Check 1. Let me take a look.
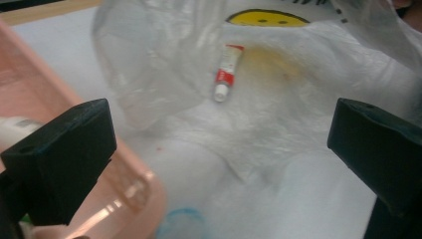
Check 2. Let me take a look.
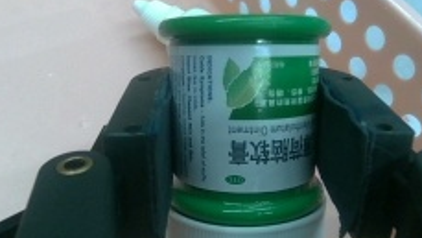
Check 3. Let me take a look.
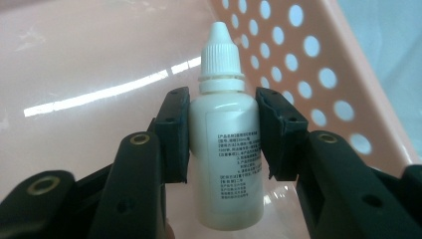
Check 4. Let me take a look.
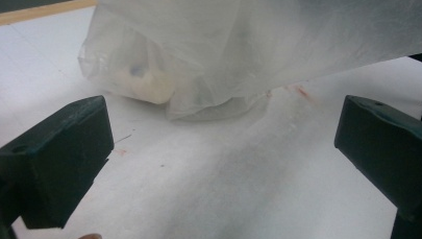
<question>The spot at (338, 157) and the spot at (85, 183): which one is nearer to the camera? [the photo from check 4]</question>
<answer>Pretty sure it's the spot at (85, 183).</answer>
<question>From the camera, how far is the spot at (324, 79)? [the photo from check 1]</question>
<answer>31.3 cm from the camera.</answer>
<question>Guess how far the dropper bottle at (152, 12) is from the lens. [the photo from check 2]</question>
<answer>Its depth is about 20.7 cm.</answer>
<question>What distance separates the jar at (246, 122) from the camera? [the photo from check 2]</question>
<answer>The jar at (246, 122) sits about 9.0 cm away.</answer>
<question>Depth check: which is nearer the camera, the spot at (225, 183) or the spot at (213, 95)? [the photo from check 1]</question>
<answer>The spot at (225, 183) sits closer.</answer>
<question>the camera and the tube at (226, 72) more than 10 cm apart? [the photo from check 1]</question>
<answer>yes</answer>
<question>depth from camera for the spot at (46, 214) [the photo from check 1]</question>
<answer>Approximately 5.6 cm.</answer>
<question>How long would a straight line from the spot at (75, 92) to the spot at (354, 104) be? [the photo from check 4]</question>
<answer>Approximately 24.7 cm.</answer>
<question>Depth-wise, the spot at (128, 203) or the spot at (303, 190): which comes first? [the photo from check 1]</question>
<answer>It's the spot at (128, 203).</answer>
